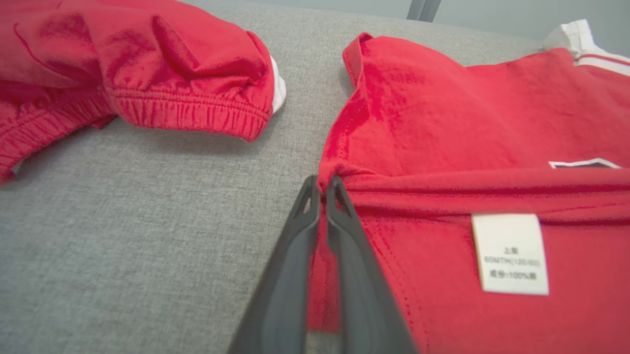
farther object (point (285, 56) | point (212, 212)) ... point (285, 56)
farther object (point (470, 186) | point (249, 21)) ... point (249, 21)
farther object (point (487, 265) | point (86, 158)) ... point (86, 158)
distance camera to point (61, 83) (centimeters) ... 10.8
